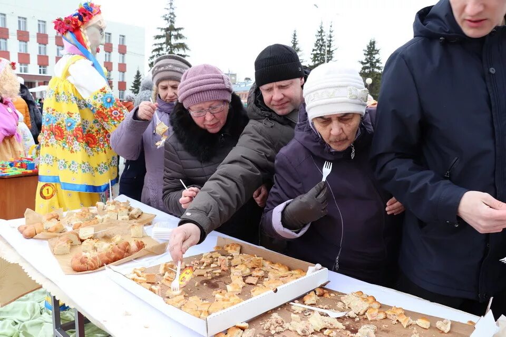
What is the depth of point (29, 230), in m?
1.939
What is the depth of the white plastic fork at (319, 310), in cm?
118.3
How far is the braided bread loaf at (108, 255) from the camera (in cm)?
162.1
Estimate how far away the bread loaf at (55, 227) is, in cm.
195.7
